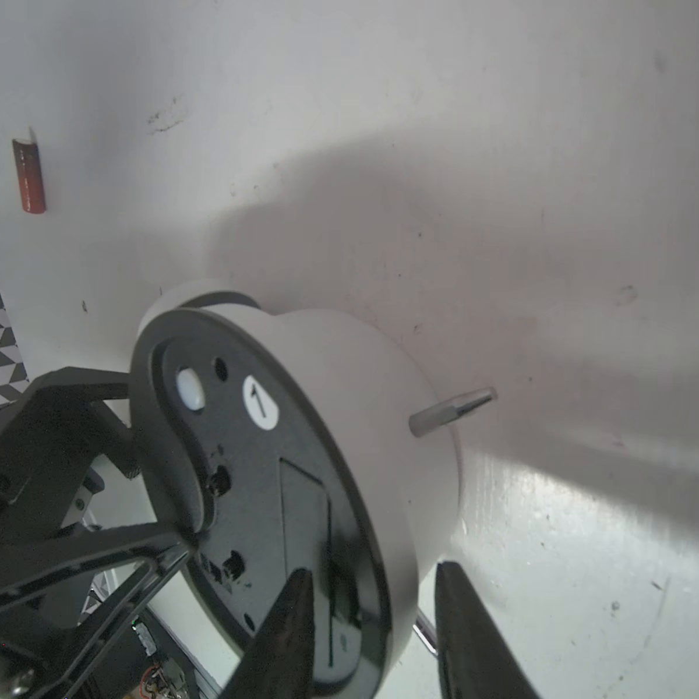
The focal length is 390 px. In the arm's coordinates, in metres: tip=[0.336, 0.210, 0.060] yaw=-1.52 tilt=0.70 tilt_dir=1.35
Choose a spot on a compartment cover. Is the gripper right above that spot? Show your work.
Compartment cover: pixel (305, 527)
Spot straight below the gripper: (350, 587)
Offset right in the image ≈ -0.011 m
Offset up in the image ≈ 0.013 m
Image right, in the arm's axes = (cos(yaw), sin(yaw)) = (cos(-1.52), sin(-1.52)) = (0.051, -0.999)
Image up, in the arm's axes = (-sin(yaw), cos(yaw)) = (0.999, 0.051)
Move = offset right · image right + offset up · image up = -0.011 · (0.051, -0.999) + 0.013 · (0.999, 0.051) = (0.012, 0.012) m
New position = tip + move = (0.336, 0.210) + (0.012, 0.012) = (0.348, 0.222) m
Distance to move = √(0.012² + 0.012²) = 0.017 m
Lined up (within 0.02 m)? 0.017 < 0.02, so yes
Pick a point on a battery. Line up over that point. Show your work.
Battery: pixel (28, 176)
Spot straight below the gripper: (350, 587)
Offset right in the image ≈ -0.342 m
Offset up in the image ≈ 0.118 m
Image right, in the arm's axes = (cos(yaw), sin(yaw)) = (cos(-1.52), sin(-1.52)) = (0.051, -0.999)
Image up, in the arm's axes = (-sin(yaw), cos(yaw)) = (0.999, 0.051)
Move = offset right · image right + offset up · image up = -0.342 · (0.051, -0.999) + 0.118 · (0.999, 0.051) = (0.100, 0.348) m
New position = tip + move = (0.336, 0.210) + (0.100, 0.348) = (0.436, 0.558) m
Distance to move = √(0.100² + 0.348²) = 0.362 m
Already lined up (within 0.02 m)? 0.362 ≥ 0.02, so no
